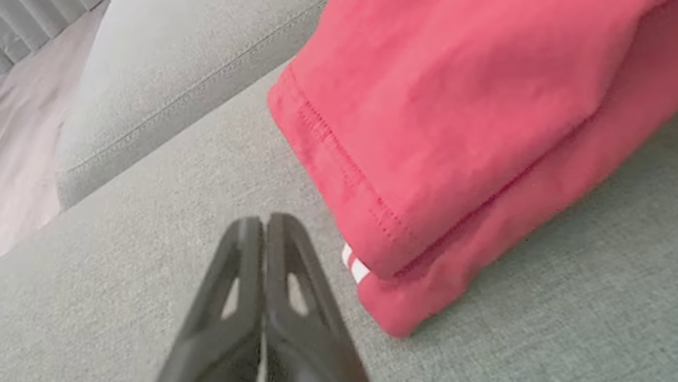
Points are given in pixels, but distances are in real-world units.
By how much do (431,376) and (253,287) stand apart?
0.120 m

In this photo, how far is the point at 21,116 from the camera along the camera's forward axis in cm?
254.2

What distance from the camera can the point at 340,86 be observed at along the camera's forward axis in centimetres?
25.7

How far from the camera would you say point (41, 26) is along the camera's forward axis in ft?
11.908

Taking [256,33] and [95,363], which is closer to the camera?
[95,363]

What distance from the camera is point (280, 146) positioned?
32.9 cm

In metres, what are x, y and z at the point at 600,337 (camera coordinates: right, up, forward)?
(0.069, -0.039, 0.178)

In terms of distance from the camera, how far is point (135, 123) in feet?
2.114

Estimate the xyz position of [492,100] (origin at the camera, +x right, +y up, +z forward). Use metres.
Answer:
(0.046, 0.027, 0.198)

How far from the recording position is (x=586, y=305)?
18.6 centimetres

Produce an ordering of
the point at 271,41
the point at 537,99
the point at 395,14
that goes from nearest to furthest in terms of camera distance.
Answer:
the point at 537,99 < the point at 395,14 < the point at 271,41

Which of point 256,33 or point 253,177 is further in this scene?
point 256,33

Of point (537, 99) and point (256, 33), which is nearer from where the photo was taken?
point (537, 99)

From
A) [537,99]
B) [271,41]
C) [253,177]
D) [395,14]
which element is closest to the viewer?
[537,99]

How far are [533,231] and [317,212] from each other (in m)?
0.092

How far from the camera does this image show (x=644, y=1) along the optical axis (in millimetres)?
167

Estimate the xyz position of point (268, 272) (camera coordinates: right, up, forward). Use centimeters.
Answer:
(-1.0, -1.2, 9.0)

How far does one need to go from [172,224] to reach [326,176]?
12.5 cm

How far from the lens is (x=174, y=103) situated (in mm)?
635

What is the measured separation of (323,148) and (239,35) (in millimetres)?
419

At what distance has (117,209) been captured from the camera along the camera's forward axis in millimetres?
386

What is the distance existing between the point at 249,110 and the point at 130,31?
512 millimetres
